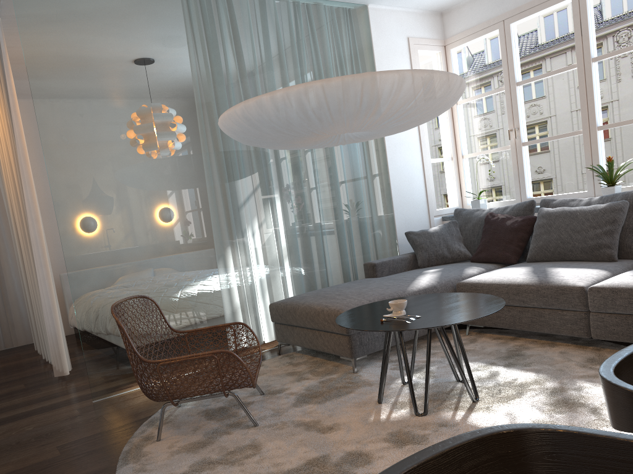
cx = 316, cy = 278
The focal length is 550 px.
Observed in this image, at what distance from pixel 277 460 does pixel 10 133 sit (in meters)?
3.53

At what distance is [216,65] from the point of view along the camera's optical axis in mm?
4080

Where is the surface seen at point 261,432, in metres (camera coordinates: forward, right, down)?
(2.67, -0.27, 0.76)

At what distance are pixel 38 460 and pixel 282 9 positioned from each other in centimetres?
366

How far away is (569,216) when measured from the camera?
3.88m

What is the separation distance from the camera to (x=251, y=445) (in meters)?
2.55

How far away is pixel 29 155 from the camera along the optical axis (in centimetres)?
632

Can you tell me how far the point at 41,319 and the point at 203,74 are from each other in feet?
8.38

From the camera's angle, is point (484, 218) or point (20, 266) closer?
point (484, 218)

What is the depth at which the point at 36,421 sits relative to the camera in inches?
133

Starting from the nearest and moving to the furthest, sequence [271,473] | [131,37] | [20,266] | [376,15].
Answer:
1. [271,473]
2. [131,37]
3. [376,15]
4. [20,266]

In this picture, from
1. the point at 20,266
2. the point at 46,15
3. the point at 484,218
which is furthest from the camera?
the point at 20,266

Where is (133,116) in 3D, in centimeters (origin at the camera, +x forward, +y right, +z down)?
(374, -126, -111)

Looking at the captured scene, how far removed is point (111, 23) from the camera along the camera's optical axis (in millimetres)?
3653

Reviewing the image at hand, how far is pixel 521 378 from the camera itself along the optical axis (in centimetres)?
289

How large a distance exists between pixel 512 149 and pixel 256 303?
275 centimetres

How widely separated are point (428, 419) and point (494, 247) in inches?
85.3

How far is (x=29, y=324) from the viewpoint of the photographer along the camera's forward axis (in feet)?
19.9

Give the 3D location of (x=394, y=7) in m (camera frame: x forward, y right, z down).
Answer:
(5.03, 0.71, -2.49)

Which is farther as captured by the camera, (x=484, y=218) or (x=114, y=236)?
(x=484, y=218)

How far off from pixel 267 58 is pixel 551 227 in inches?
99.1

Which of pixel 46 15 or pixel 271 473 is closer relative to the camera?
pixel 271 473

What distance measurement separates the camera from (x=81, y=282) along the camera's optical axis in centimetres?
358
